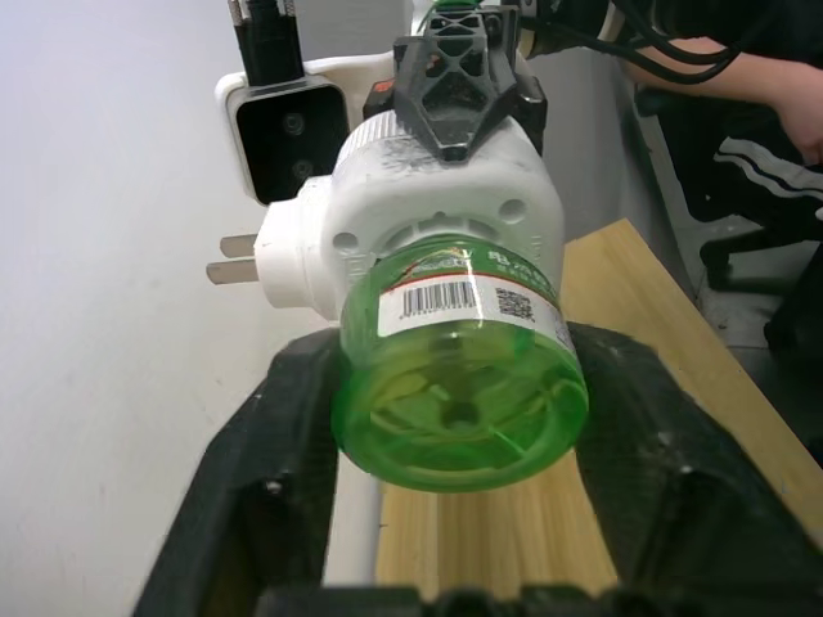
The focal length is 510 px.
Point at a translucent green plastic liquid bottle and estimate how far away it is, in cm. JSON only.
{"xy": [464, 397], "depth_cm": 7.7}
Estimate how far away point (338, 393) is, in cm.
8.0
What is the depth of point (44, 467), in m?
0.22
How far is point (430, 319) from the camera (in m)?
0.07
